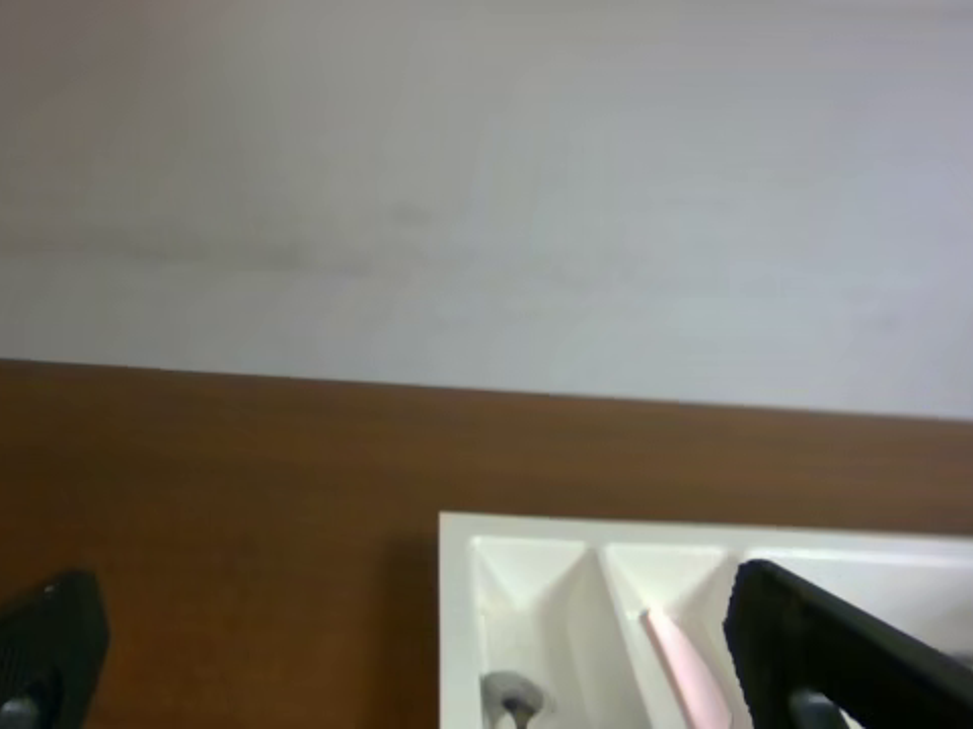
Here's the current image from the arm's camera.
Q: Determine the axial distance between the fingertips and the pale pink plastic knife at 696,687. No need to be exact.
A: ~7 inches.
Q: Give the vertical distance between the gripper's pointing direction and the pale pink plastic knife at 696,687 in the hand-mounted camera view. No need to be exact.
A: Down: 9 inches.
Q: The pale pink plastic knife at 696,687, relative to the gripper: left side or right side?
A: Right.
